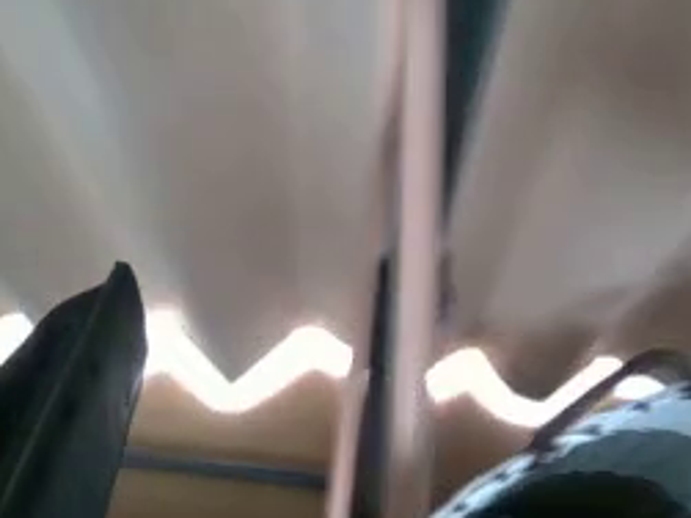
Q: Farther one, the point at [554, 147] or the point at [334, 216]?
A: The point at [334, 216].
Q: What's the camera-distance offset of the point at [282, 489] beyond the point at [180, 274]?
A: 13.7 centimeters.
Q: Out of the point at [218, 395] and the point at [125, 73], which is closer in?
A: The point at [125, 73].
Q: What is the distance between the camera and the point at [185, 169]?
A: 66.5 centimeters.
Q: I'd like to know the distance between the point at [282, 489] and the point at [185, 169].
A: 46.3 centimeters.
